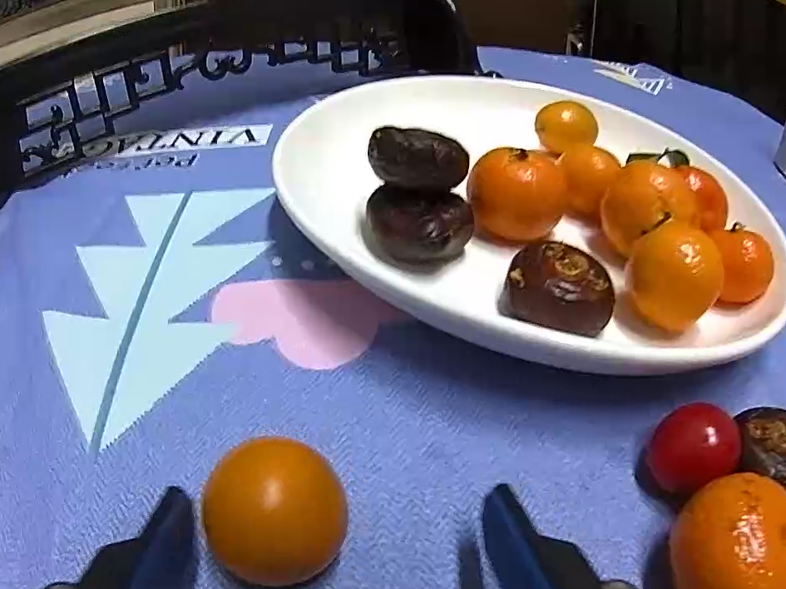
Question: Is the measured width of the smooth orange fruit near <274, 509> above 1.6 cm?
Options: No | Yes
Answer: Yes

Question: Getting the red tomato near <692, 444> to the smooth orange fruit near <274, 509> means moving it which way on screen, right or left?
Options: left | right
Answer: left

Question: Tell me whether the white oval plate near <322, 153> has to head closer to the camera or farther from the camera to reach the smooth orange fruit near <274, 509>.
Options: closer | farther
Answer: closer

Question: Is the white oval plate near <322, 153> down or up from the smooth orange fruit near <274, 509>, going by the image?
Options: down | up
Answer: up

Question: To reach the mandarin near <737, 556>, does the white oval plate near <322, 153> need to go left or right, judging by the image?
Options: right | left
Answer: right

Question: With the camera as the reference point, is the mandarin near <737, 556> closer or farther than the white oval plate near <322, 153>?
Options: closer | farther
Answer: closer

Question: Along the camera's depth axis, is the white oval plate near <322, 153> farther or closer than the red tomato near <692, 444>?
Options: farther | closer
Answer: farther

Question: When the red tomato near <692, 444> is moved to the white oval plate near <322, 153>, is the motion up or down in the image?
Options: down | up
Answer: up

